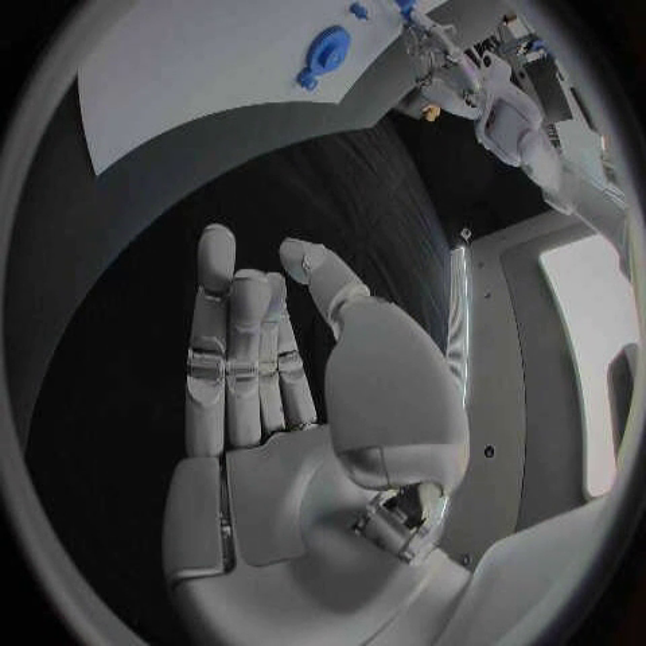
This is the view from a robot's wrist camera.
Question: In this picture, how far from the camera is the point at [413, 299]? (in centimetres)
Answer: 137.4 cm

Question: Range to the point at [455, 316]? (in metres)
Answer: 2.026 m

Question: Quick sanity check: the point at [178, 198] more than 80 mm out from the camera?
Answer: Yep

